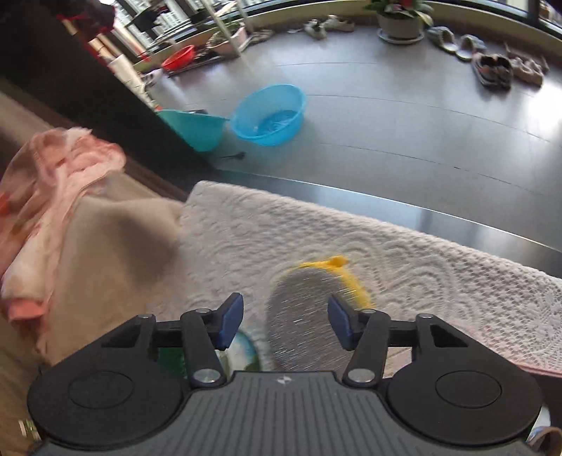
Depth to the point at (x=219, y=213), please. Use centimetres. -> 34.3
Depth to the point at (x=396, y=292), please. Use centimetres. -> 22.6
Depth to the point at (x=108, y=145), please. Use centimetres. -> 45.3
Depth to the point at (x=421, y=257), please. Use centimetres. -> 22.6
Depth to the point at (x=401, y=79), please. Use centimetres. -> 100.6
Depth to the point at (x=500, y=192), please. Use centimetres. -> 68.2
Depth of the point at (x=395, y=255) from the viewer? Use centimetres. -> 23.7
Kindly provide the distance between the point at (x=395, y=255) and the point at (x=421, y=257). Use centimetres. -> 2.6
